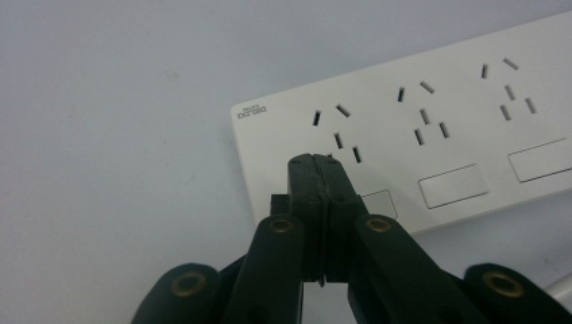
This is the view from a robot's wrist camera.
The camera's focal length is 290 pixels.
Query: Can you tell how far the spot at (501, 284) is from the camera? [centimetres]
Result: roughly 5.7 cm
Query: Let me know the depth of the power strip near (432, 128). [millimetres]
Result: roughly 143 mm
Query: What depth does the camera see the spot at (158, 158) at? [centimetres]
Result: roughly 17.4 cm
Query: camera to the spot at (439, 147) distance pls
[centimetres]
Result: roughly 14.1 cm
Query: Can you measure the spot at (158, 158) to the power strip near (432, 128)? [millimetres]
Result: roughly 151 mm
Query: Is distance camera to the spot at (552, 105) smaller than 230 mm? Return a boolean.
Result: true
